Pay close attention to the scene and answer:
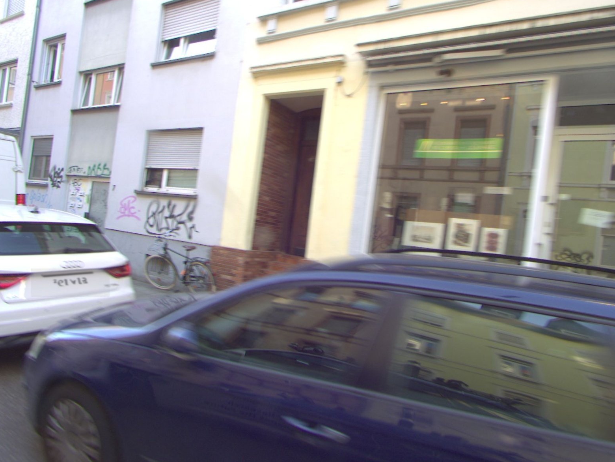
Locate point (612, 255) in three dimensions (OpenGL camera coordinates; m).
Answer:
(6.75, -0.52, -8.59)

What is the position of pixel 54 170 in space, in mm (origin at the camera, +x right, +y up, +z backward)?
(-6699, 1529, -10358)

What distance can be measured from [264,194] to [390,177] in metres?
3.00

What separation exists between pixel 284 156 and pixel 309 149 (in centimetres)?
55

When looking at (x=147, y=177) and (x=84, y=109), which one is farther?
(x=84, y=109)

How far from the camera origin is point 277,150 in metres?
7.32

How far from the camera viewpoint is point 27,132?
441 inches

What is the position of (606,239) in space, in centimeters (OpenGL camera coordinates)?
(666, -17, -865)

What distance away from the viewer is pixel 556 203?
5348 millimetres

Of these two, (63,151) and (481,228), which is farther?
(63,151)

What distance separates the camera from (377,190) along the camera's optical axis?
20.1 feet

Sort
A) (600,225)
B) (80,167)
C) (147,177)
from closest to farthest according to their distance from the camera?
(600,225) → (147,177) → (80,167)

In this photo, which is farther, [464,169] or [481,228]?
[464,169]

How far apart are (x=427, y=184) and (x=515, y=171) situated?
2.18m

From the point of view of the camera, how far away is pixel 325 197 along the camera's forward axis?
6081mm

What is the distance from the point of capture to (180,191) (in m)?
7.99

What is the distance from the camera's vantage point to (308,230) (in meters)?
7.55

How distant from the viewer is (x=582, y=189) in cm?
887

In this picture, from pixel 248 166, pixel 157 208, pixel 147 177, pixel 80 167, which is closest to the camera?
pixel 248 166

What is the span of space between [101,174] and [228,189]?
408 cm

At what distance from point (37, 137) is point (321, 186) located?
935 cm

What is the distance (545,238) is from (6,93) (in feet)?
50.3

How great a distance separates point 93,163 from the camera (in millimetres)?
9486
